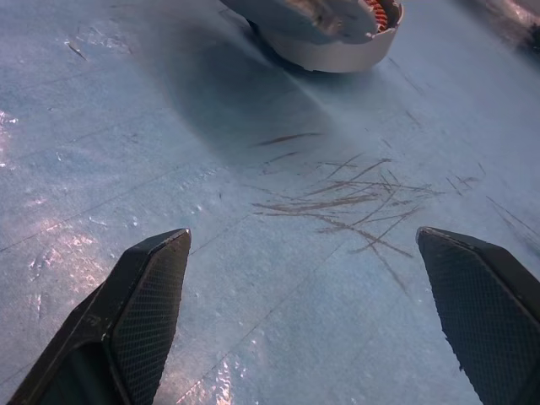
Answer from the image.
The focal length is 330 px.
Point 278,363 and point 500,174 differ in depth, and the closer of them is point 278,363.
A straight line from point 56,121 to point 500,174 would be 11.2 inches long.
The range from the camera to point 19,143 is 5.2 inches.
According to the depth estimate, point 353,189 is 7.1 inches from the camera.
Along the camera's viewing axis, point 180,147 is 6.2 inches out.
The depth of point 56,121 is 5.6 inches.
